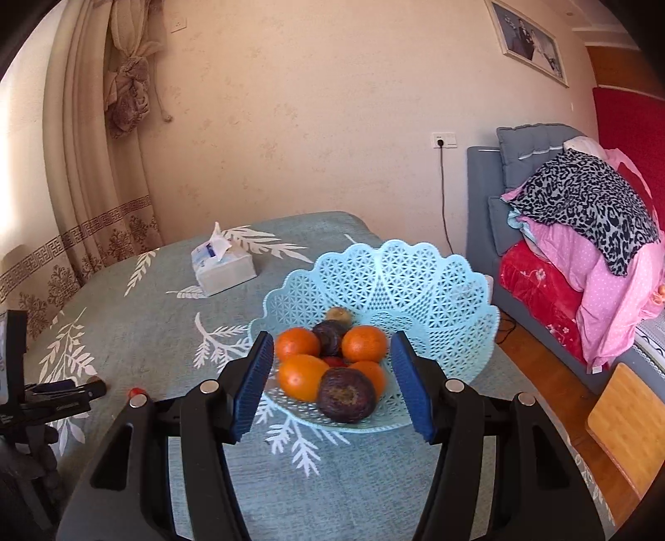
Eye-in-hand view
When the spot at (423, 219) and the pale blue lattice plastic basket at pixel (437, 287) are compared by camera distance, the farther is the spot at (423, 219).
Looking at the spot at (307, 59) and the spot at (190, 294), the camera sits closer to the spot at (190, 294).
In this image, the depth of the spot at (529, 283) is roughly 38.2 in.
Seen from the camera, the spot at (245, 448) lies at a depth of 6.3 in.
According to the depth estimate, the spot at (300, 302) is 11.0 in from the camera.
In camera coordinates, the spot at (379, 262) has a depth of 11.5 in.
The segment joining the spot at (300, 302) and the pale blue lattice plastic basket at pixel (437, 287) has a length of 5.8 in.
